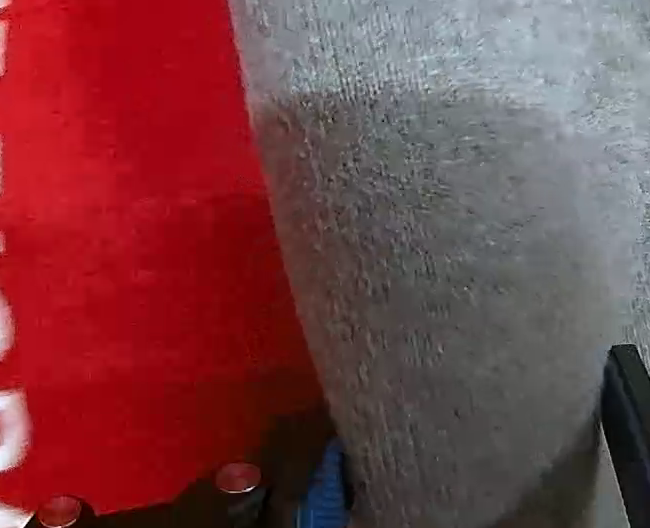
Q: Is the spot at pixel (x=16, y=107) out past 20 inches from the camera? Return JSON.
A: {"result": false}
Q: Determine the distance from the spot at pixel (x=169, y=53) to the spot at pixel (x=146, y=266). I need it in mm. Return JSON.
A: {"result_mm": 86}
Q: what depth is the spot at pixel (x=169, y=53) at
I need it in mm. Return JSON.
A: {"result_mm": 239}
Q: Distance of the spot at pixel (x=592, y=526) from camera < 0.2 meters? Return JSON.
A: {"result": true}
